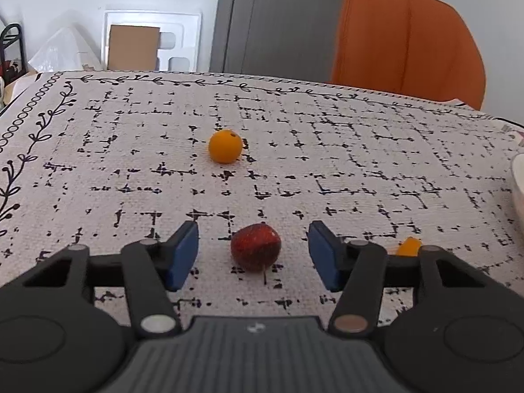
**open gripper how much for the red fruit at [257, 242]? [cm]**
2.5 cm

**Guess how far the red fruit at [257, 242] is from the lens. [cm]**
15.8 cm

